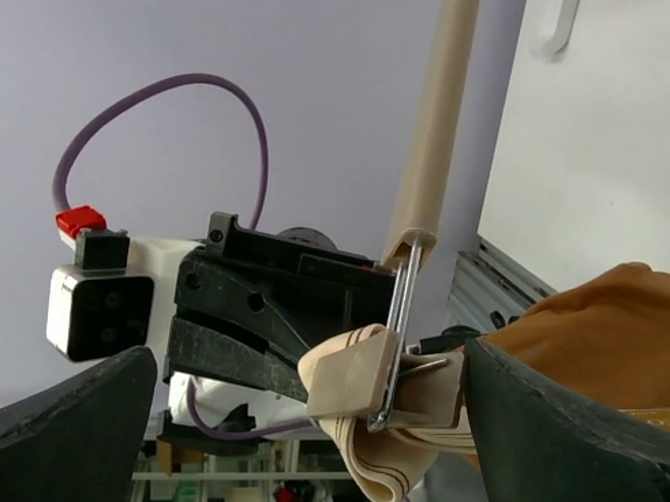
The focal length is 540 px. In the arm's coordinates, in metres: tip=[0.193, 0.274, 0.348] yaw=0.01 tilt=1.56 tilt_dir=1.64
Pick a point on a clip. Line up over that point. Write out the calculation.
Clip: pixel (369, 375)
Where the gripper would land: (365, 358)
Gap right in the image ≈ 0.000 m
Gap up in the image ≈ -0.005 m
Image right, in the arm's axes = (cos(yaw), sin(yaw)) = (cos(0.01), sin(0.01)) = (1.000, 0.010)
Image up, in the arm's axes = (-sin(yaw), cos(yaw)) = (-0.010, 1.000)
Move = gap right × image right + gap up × image up = 0.000 × (1.000, 0.010) + (-0.005) × (-0.010, 1.000) = (0.000, -0.005) m
New position = tip + move = (0.193, 0.274) + (0.000, -0.005) = (0.193, 0.269) m
Length of the move = √(0.000² + (-0.005)²) = 0.005 m
Lined up already (within 0.02 m)? 0.005 < 0.02, so yes
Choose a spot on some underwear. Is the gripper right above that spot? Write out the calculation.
Underwear: pixel (651, 336)
Where the gripper would land: (365, 358)
Gap right in the image ≈ -0.043 m, after correcting for the viewing angle (in raw pixels, the point is right of the landing spot)
Gap up in the image ≈ 0.047 m
Image right, in the arm's axes = (cos(yaw), sin(yaw)) = (cos(0.01), sin(0.01)) = (1.000, 0.010)
Image up, in the arm's axes = (-sin(yaw), cos(yaw)) = (-0.010, 1.000)
Move = gap right × image right + gap up × image up = -0.043 × (1.000, 0.010) + 0.047 × (-0.010, 1.000) = (-0.043, 0.047) m
New position = tip + move = (0.193, 0.274) + (-0.043, 0.047) = (0.150, 0.321) m
Length of the move = √((-0.043)² + 0.047²) = 0.064 m
Lined up (within 0.02 m)? 0.064 ≥ 0.02, so no
